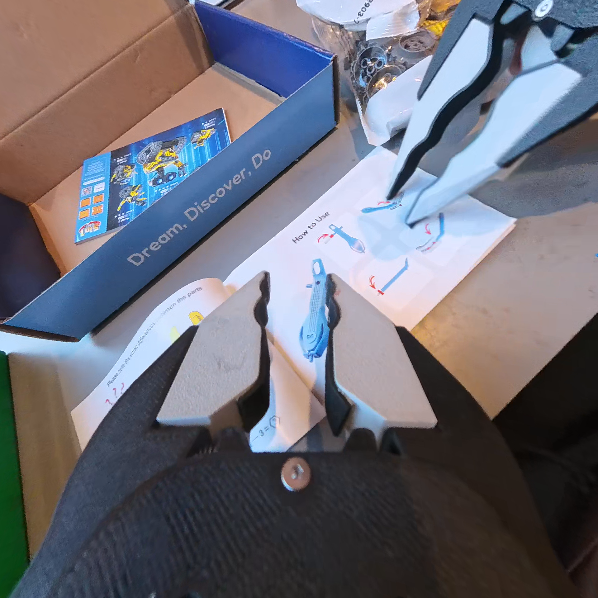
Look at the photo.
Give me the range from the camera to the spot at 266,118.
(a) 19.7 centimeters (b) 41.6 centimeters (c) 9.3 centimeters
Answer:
(a) 19.7 centimeters
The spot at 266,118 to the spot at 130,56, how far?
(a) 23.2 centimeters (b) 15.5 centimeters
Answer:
(a) 23.2 centimeters
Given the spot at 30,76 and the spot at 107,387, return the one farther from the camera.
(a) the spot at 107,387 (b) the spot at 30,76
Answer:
(b) the spot at 30,76
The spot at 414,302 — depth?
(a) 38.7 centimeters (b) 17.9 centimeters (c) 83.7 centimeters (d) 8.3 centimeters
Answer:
(b) 17.9 centimeters
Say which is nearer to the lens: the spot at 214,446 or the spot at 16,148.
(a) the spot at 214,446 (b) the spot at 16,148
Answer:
(a) the spot at 214,446
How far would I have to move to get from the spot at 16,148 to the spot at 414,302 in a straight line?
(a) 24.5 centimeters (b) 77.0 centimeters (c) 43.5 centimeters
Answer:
(c) 43.5 centimeters
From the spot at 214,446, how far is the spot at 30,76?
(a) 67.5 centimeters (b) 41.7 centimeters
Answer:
(b) 41.7 centimeters
